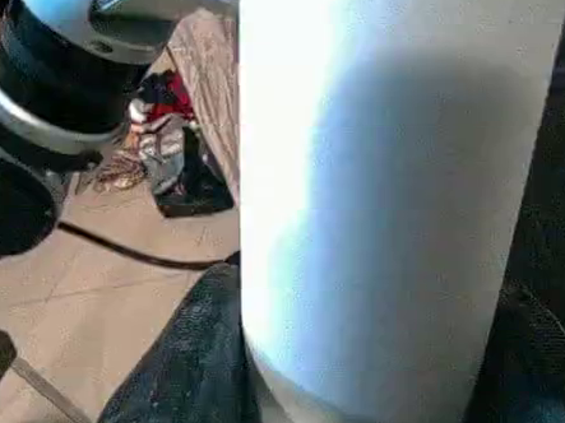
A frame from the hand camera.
What's the depth of the leg at 398,196 in this frame? Measure in inches.
=> 2.1 inches
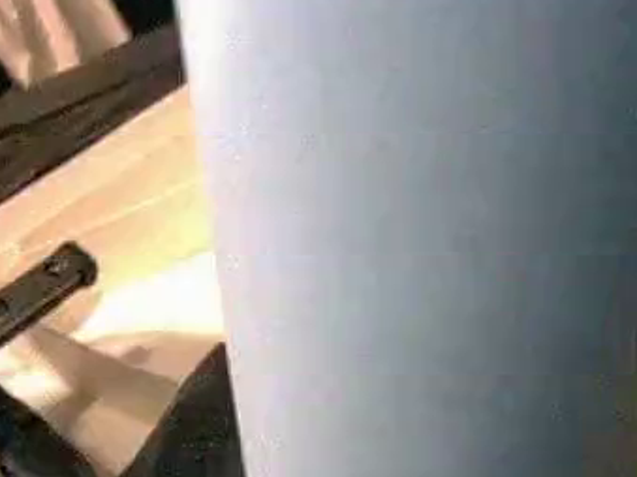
What's the depth of the leg at 527,235 in this frame? Measure in inches.
=> 1.7 inches
